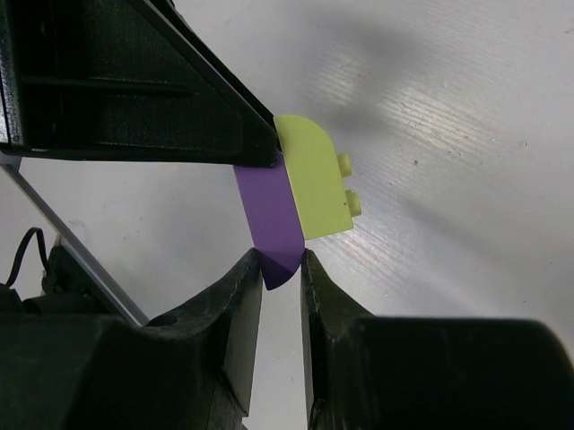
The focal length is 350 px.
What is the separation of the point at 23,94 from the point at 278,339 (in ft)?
0.83

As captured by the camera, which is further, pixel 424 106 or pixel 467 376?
pixel 424 106

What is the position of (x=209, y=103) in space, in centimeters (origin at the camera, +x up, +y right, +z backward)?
(3.6, -2.8, -11.6)

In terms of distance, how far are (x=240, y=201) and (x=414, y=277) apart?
0.523ft

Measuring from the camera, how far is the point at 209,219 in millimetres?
334

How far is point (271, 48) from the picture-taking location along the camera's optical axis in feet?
0.96

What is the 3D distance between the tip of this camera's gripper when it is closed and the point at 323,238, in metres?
0.13

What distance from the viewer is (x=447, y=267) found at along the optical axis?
23.2 cm

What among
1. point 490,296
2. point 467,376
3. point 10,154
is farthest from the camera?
point 490,296

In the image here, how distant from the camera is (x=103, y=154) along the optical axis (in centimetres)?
11.7

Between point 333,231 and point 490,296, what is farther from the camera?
point 490,296

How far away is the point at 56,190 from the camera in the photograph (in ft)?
1.55

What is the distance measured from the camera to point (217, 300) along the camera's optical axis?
0.09 m

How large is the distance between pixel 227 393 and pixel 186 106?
0.09m

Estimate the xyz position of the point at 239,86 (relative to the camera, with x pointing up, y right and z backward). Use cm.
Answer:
(4.5, -1.9, -12.5)

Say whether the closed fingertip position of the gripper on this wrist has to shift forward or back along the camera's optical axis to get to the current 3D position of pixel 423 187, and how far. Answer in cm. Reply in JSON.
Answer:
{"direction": "forward", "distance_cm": 8.8}

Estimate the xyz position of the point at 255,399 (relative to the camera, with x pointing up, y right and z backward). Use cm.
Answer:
(-16.8, -3.5, -31.4)

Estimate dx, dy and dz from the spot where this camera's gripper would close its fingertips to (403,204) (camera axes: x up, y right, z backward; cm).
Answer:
(2.4, 8.1, -9.5)

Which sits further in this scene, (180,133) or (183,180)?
(183,180)

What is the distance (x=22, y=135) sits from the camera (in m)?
0.10

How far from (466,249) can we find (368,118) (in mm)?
112

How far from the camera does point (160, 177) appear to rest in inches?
14.43

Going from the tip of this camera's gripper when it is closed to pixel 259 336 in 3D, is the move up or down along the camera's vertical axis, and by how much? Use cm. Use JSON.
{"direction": "down", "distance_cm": 9.0}

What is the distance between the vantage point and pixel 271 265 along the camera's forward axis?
14.0cm

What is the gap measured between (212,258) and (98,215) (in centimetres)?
19.0

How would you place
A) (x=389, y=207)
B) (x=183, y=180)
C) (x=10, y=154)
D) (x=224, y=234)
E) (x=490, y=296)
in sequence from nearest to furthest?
(x=10, y=154), (x=490, y=296), (x=389, y=207), (x=224, y=234), (x=183, y=180)

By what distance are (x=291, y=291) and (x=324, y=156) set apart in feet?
0.59
